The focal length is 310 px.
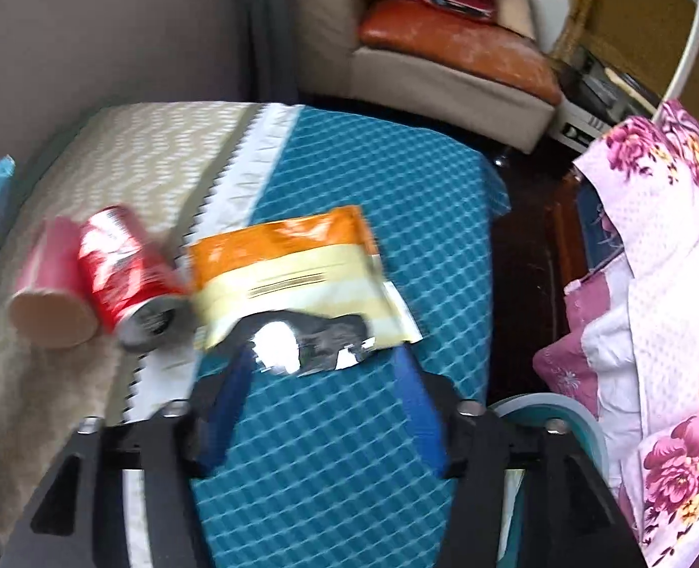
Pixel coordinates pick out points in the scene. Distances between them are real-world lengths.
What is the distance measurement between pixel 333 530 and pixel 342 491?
0.03 metres

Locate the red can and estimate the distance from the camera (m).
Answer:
[128, 274], 0.142 m

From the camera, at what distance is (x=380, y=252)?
21.9cm

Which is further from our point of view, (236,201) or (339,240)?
(236,201)

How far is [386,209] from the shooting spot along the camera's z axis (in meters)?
0.24

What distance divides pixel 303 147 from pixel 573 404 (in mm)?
358

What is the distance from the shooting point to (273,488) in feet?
0.49

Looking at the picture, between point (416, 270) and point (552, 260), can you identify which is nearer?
point (416, 270)

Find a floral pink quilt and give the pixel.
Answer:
(668, 300)

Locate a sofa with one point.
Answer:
(451, 47)

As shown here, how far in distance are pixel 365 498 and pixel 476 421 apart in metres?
0.12

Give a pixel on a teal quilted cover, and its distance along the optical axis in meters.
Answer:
(360, 189), 0.244 meters

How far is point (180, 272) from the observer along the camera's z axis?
20.0cm

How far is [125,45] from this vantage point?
1.148ft

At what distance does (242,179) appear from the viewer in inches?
9.45

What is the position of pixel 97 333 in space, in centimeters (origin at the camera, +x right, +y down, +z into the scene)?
(-18.6, 4.0, 17.4)

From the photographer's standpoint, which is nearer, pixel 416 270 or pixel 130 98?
pixel 416 270

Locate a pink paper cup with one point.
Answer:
(52, 295)

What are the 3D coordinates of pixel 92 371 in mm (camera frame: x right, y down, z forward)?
(-183, 67, 161)

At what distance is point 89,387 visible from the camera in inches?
6.13

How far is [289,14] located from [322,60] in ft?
0.62

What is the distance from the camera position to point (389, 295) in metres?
0.20
